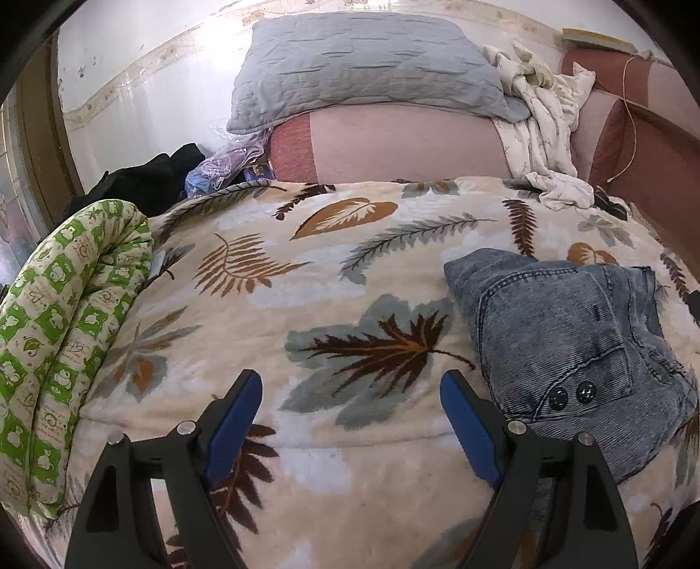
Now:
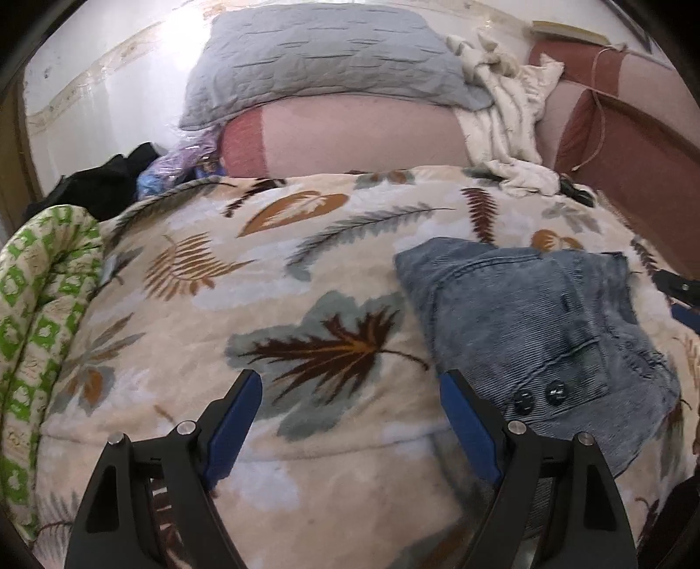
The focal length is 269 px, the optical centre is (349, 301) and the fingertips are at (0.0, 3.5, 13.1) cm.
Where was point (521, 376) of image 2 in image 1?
[556, 375]
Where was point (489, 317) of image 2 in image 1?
[530, 322]
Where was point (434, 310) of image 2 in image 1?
[482, 316]
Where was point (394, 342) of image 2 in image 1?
[445, 343]
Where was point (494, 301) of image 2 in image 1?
[535, 309]
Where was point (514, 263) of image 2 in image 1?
[553, 275]
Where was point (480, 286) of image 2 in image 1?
[523, 295]
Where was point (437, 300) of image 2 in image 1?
[485, 306]
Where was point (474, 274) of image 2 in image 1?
[518, 284]
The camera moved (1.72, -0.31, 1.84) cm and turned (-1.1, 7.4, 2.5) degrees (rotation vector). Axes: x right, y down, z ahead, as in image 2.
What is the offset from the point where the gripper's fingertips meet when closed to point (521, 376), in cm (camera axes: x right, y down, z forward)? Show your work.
Match in image 1: (556, 375)
Lens distortion: too large to triangulate
Depth by eye: about 11.9 cm
Right of the camera: about 9.2 cm
Down from the camera: about 4.0 cm
From the fingertips = (right, down, depth) - fingertips = (9.2, 4.0, 11.9) - (0.0, 3.5, 13.1) = (9.2, 0.5, -1.2) cm
Is that point where the fingertips would close? no
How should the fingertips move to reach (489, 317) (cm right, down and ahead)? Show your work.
Match in image 1: (530, 322)
Lens distortion: too large to triangulate
Depth by eye: about 14.4 cm
Right of the camera: about 8.3 cm
Down from the camera: about 0.9 cm
From the fingertips = (right, down, depth) - fingertips = (8.3, 0.9, 14.4) - (0.0, 3.5, 13.1) = (8.3, -2.6, 1.3) cm
Is that point where the fingertips would close? no
